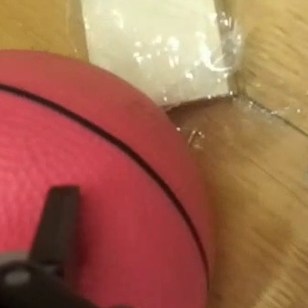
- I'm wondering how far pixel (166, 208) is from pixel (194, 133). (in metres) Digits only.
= 0.077
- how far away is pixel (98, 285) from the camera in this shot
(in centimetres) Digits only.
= 16.0
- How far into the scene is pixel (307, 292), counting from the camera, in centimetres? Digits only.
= 22.6
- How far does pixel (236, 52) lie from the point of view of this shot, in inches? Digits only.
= 8.9
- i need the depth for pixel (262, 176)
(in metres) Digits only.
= 0.236
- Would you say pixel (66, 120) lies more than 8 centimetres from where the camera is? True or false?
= true
